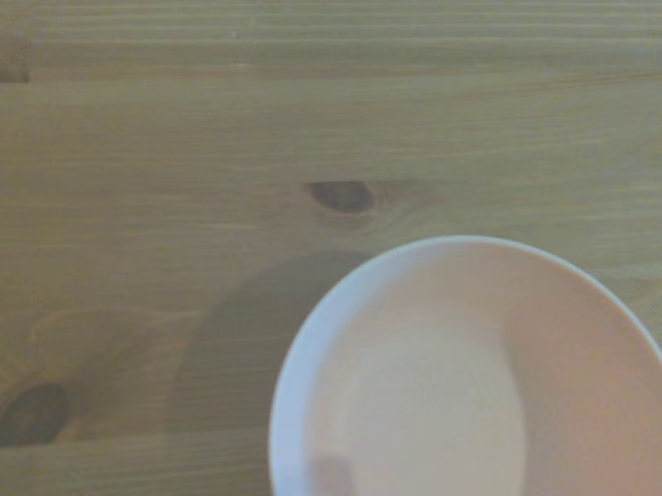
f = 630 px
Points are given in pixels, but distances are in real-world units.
Please compute the straight-line distance between point (x=634, y=31) and point (x=132, y=206). around 24.0 cm
quick q: point (x=420, y=447) farther from cam than point (x=634, y=31)? True or false? false
Please tell me the depth of point (x=132, y=206) as seen from the camera. around 25.3 cm
What depth does the camera see point (x=168, y=289) at? around 24.5 cm
Find the distance between point (x=223, y=303) and point (x=168, y=289). around 2.2 cm
Give me the range from the camera to point (x=326, y=165). around 26.6 cm
Using depth, how far is point (x=413, y=399) from point (x=420, y=447)? around 1.7 cm
how far away is point (x=223, y=303) from the camera in this shot around 24.5 cm
